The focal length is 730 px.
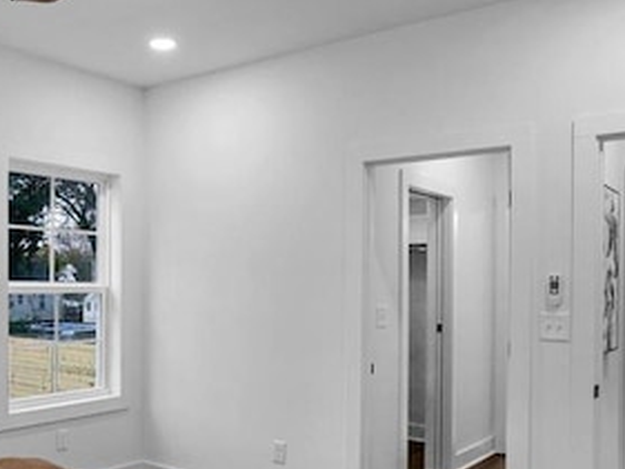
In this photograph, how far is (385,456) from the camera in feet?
14.6

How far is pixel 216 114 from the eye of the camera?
15.0 feet

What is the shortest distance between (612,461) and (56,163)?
3.62 m

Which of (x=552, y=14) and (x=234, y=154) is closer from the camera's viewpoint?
(x=552, y=14)

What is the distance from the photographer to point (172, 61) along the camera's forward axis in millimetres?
4345

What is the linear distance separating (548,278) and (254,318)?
1651mm

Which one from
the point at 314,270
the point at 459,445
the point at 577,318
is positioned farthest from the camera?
the point at 459,445

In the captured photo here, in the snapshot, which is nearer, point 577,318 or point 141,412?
point 577,318

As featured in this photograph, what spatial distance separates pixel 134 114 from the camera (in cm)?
483

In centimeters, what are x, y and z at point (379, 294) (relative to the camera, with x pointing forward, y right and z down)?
(437, 36, 36)

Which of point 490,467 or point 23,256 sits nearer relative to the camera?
point 23,256

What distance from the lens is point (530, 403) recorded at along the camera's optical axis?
349 cm

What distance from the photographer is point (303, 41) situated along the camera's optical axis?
163 inches

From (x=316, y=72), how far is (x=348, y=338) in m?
1.50

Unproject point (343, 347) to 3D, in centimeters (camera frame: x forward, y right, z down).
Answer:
(402, 15, 62)

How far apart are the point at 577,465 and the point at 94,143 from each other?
126 inches

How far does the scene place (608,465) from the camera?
4203mm

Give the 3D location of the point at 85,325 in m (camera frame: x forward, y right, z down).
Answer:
(4.57, -1.49, 0.60)

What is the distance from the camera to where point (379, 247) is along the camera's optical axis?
4.42 m

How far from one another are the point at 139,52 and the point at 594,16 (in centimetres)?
228

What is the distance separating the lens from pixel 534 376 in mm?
3484

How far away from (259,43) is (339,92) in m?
0.52

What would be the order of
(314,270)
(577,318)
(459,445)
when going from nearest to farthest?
(577,318), (314,270), (459,445)
